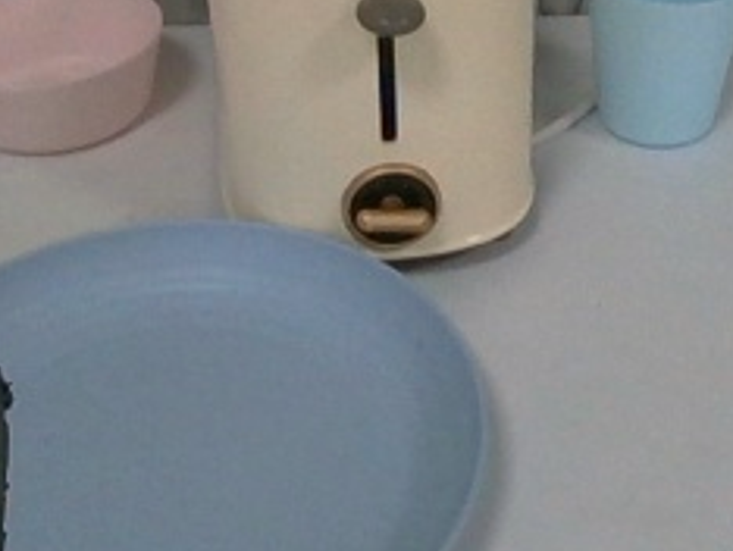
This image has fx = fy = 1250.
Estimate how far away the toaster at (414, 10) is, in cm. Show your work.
Real size: about 12.6 cm
Edges: (211, 10), (534, 10)
Apparent size = 534 - 211 = 323 px
Distance = focal length * real size / apparent size = 1250 * 12.6 / 323 = 48.8 cm
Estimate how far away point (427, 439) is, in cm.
43.0
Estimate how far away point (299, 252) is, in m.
0.500
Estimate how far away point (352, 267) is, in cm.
49.0
